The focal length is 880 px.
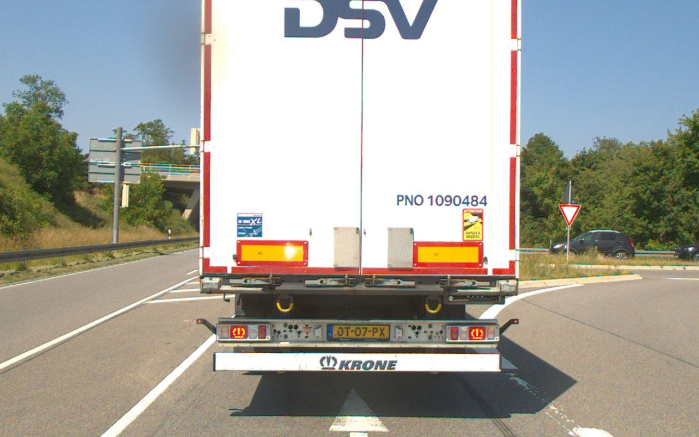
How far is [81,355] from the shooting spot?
34.9 feet

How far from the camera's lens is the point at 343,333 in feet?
23.8

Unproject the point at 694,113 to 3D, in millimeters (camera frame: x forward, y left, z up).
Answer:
(52591, -20744, 6009)

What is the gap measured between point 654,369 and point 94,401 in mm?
6212

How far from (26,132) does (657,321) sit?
63166mm

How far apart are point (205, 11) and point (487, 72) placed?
2.40 metres

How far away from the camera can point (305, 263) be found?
6.93m

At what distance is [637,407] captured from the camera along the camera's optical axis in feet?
25.6

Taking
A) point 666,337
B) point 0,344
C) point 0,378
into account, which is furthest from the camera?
point 666,337

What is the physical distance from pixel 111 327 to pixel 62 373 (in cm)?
422

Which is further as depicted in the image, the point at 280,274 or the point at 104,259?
the point at 104,259

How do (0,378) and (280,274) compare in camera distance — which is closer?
(280,274)

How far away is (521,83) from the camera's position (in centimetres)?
714

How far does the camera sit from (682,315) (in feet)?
57.8

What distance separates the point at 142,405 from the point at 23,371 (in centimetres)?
243

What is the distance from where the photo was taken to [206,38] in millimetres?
6897

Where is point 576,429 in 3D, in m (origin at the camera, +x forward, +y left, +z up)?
(6.89, -1.79, -1.58)

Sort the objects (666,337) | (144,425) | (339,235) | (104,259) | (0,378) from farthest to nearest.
(104,259) → (666,337) → (0,378) → (339,235) → (144,425)

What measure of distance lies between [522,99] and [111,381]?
4.88 m

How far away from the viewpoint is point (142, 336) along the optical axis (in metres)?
12.5

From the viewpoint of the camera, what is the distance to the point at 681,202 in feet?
177

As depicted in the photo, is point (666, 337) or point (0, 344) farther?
point (666, 337)

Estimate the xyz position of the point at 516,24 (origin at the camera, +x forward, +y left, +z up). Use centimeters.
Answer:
(702, -133, 148)
